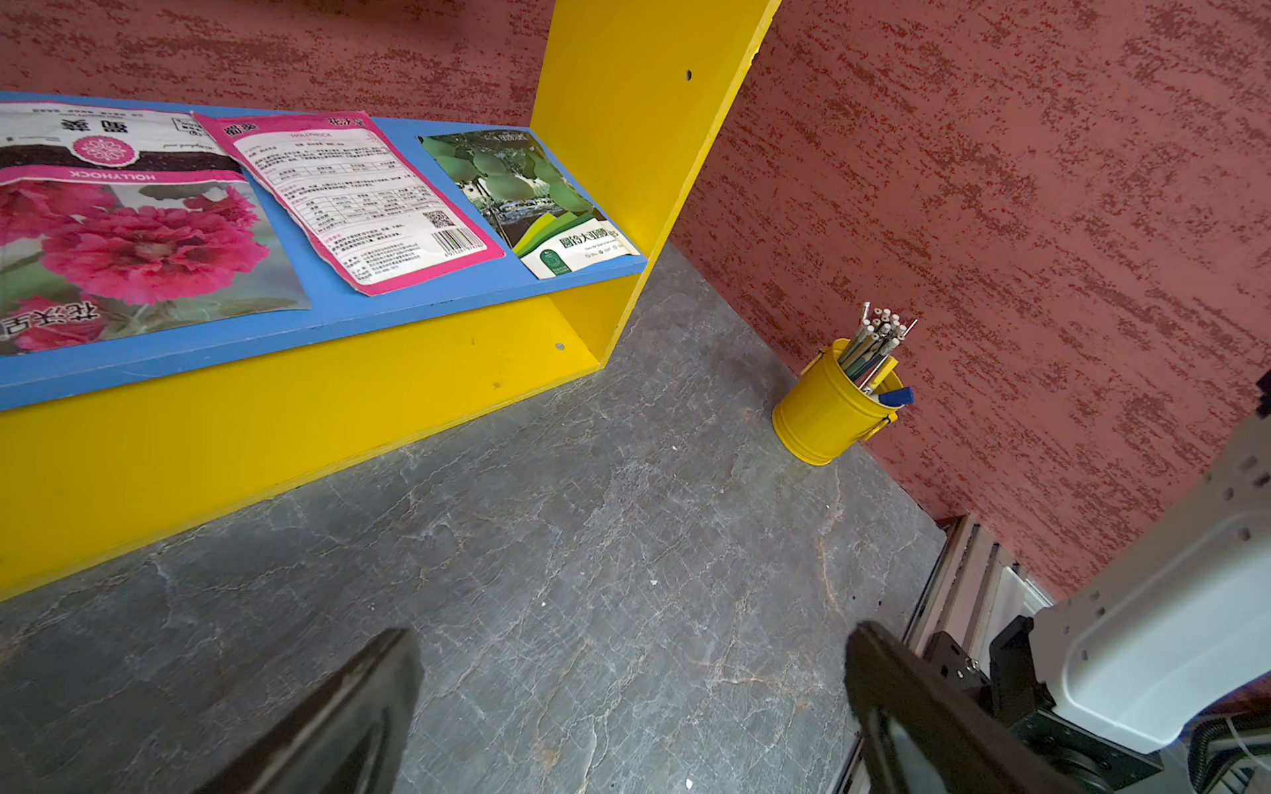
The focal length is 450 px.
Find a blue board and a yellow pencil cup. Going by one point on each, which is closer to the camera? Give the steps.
Blue board: pixel (103, 365), depth ≈ 18.3 cm
Yellow pencil cup: pixel (827, 415), depth ≈ 49.7 cm
Comparison: 18.3 < 49.7
Closer to the camera: blue board
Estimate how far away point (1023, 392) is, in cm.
52.5
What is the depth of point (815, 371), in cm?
50.5
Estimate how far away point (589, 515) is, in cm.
39.1
